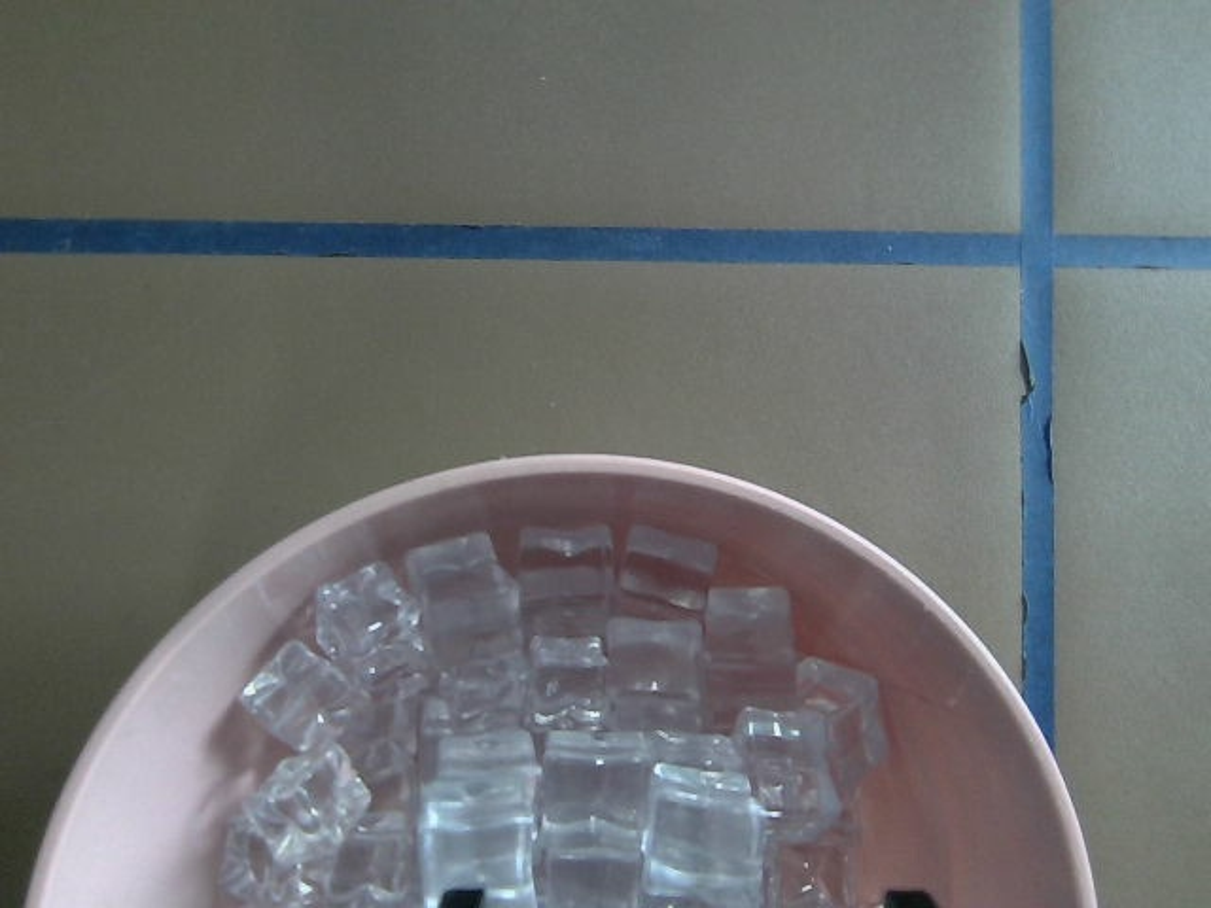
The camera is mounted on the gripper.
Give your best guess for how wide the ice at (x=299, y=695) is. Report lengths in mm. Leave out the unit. 24
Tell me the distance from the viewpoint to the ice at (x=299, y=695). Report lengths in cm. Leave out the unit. 20.4
